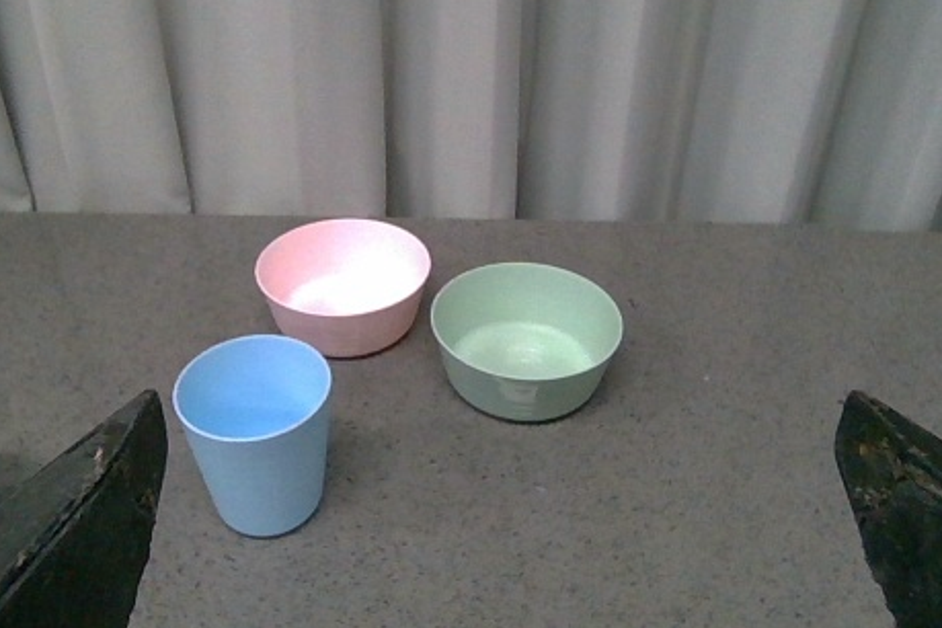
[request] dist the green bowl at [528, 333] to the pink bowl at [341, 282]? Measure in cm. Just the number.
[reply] 14.5
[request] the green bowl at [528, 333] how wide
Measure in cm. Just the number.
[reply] 11.3
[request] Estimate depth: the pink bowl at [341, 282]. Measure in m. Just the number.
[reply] 0.609
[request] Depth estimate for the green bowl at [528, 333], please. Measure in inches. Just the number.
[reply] 21.9
